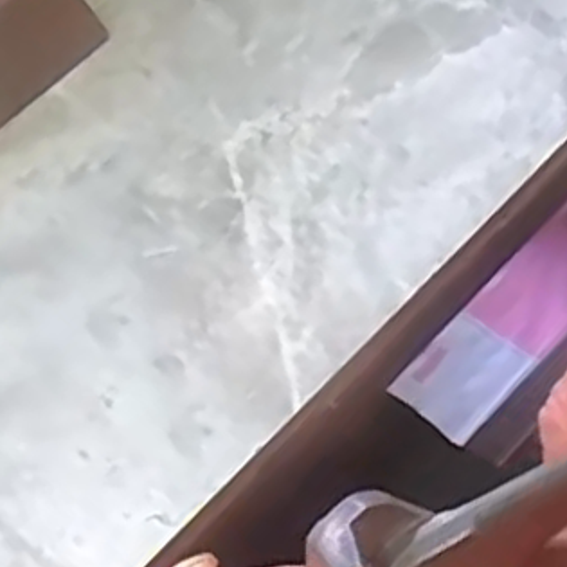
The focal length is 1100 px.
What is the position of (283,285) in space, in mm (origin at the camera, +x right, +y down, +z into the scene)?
(0, 0, 375)

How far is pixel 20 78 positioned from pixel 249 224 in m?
0.106

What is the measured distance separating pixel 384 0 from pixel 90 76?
4.75 inches

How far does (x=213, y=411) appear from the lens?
0.354 m

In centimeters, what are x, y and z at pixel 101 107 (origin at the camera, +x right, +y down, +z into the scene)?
(-6.9, -6.7, 41.2)

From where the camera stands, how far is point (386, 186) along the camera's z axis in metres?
0.395

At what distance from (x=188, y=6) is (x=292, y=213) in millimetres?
109

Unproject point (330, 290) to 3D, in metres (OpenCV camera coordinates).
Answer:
(0.015, 0.002, 0.374)

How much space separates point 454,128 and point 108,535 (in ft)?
0.626

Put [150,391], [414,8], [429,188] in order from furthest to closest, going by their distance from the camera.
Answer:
[414,8] → [429,188] → [150,391]

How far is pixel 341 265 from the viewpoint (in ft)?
1.244

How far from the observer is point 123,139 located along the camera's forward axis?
0.405 meters

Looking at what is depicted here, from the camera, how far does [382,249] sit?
0.382m

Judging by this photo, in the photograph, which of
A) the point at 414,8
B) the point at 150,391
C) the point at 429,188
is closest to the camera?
the point at 150,391

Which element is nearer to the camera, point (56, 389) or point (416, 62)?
point (56, 389)

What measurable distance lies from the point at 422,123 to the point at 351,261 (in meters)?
0.065

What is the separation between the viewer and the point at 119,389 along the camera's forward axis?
35.7 centimetres

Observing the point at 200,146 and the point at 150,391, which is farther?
the point at 200,146

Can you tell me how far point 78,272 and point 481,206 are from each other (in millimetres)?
142

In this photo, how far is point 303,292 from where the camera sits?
374 mm

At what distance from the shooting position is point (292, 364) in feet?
1.186

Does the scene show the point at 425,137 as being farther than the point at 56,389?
Yes

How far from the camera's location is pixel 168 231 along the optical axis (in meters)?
0.385
